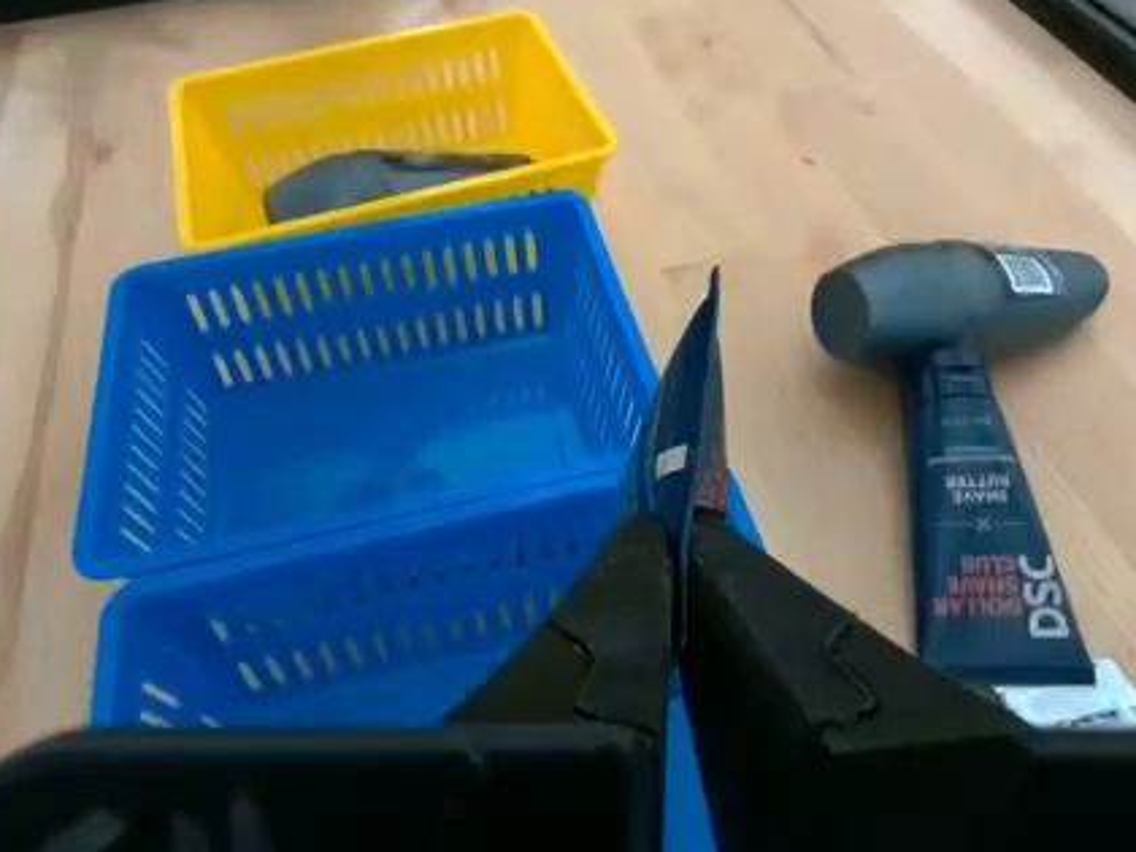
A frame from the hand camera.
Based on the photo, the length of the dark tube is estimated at 0.103 meters.
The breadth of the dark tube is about 0.036 meters.
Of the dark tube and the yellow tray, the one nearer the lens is the dark tube.
